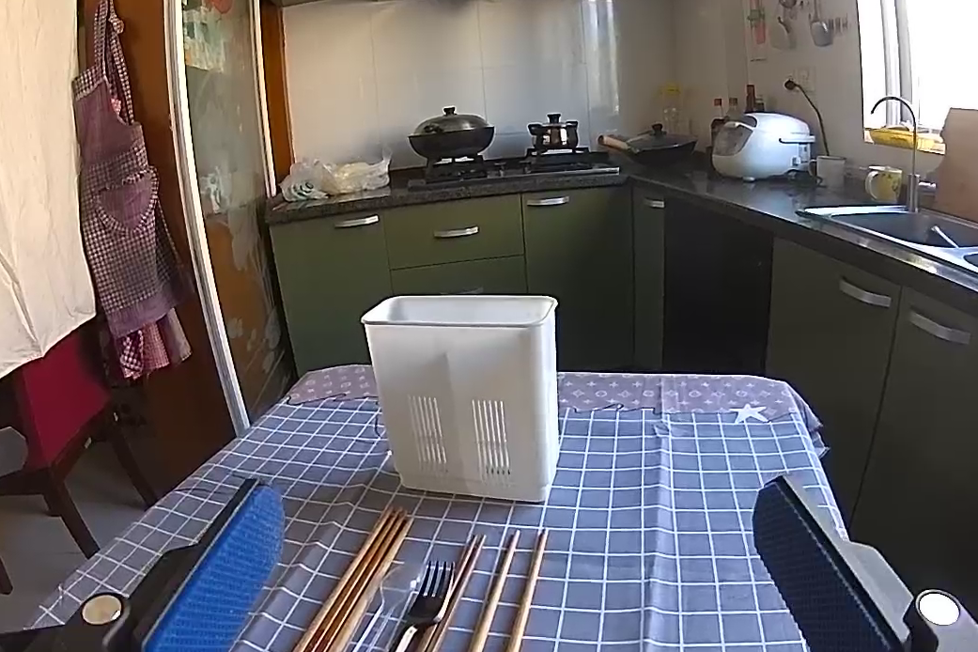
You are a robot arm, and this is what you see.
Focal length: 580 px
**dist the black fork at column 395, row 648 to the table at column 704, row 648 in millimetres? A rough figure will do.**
Approx. 189 millimeters.

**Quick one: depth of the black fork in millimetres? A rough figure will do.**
Approx. 315 millimeters.

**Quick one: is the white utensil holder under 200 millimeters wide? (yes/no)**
Yes.

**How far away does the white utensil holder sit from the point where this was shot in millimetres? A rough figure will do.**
Approx. 431 millimeters.

